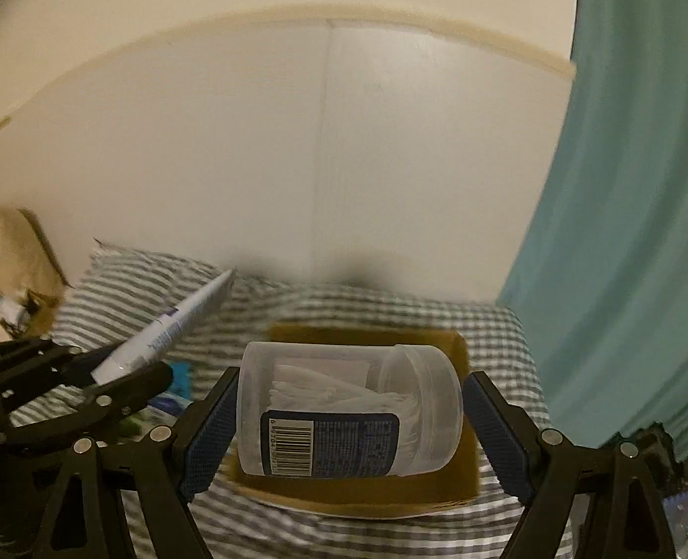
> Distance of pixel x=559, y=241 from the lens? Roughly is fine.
17 inches.
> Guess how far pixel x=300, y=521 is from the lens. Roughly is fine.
10 inches.
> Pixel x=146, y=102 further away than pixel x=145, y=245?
No.
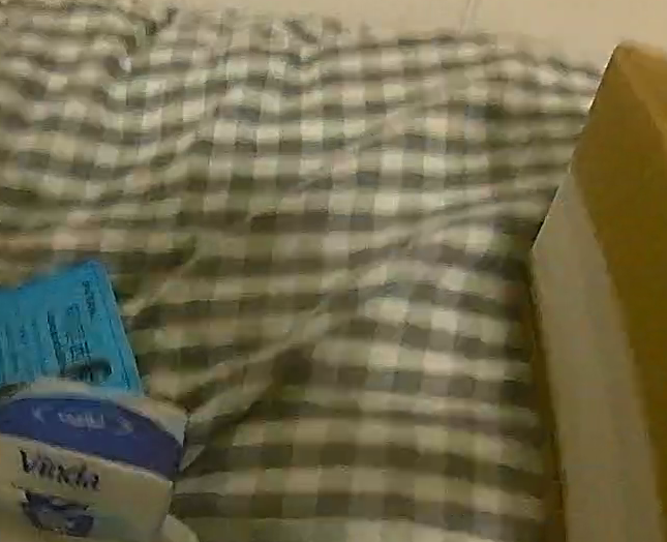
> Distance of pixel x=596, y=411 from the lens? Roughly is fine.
6 inches.
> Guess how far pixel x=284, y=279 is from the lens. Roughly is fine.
9 inches.
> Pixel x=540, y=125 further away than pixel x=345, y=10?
No.
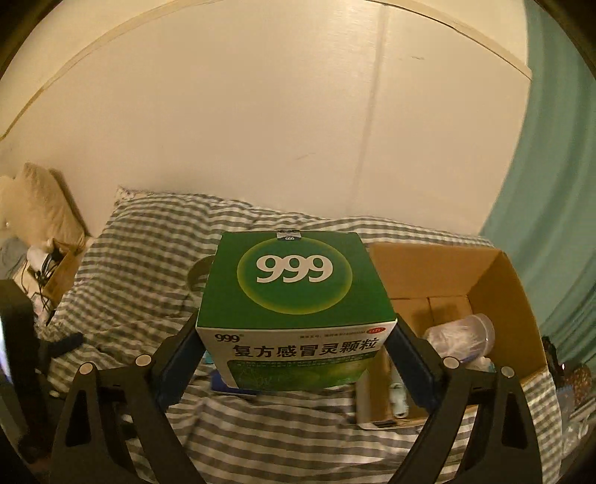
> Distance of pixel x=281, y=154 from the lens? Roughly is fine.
15 inches.
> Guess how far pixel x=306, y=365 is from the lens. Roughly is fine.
4 inches.
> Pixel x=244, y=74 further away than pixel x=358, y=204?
No.
